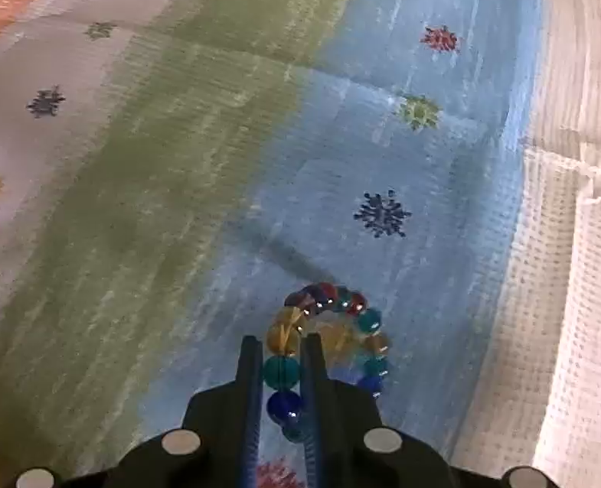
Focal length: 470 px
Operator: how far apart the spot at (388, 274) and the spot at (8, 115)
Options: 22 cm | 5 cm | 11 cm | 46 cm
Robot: 22 cm
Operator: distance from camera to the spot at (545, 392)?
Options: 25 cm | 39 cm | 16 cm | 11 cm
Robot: 16 cm
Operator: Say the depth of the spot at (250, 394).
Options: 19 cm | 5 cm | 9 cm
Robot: 9 cm
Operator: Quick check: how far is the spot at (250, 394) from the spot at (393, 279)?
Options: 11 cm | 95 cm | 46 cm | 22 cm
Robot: 11 cm
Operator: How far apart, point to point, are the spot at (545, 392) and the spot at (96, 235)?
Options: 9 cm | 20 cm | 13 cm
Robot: 20 cm
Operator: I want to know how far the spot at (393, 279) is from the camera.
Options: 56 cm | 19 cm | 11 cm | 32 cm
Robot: 19 cm
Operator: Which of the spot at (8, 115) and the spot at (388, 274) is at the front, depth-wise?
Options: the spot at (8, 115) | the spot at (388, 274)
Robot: the spot at (388, 274)
